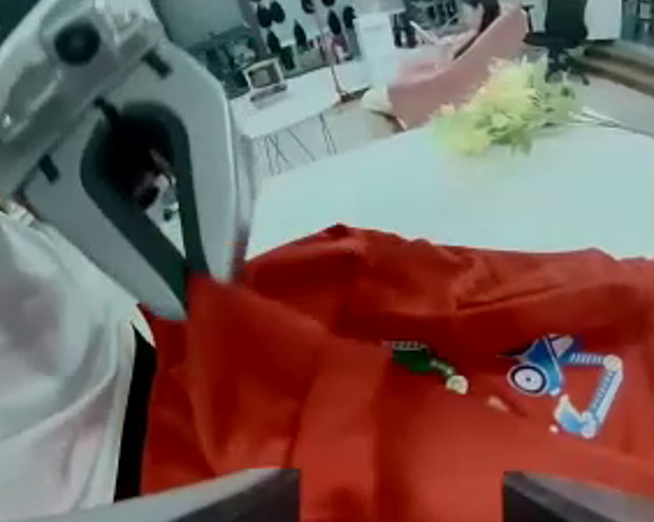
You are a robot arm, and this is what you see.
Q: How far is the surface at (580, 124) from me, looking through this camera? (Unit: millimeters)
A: Its depth is about 396 millimeters.
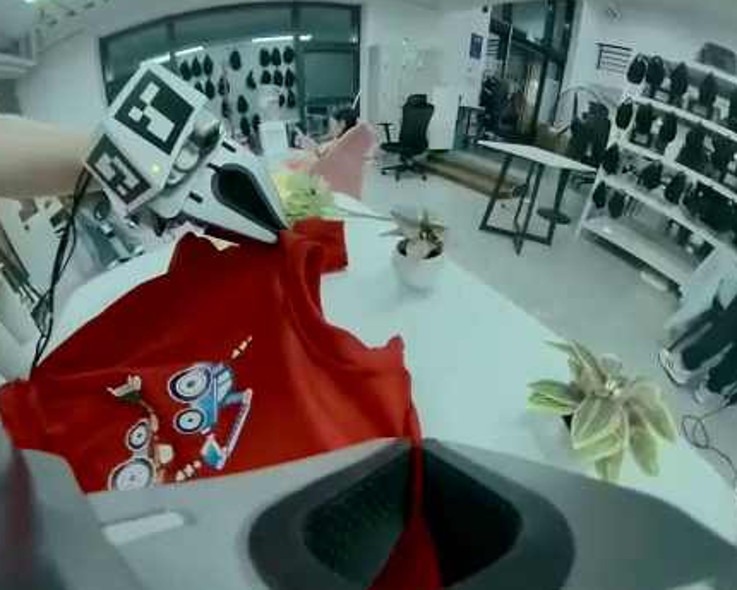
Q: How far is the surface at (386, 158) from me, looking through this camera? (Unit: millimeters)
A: Its depth is about 3866 millimeters.
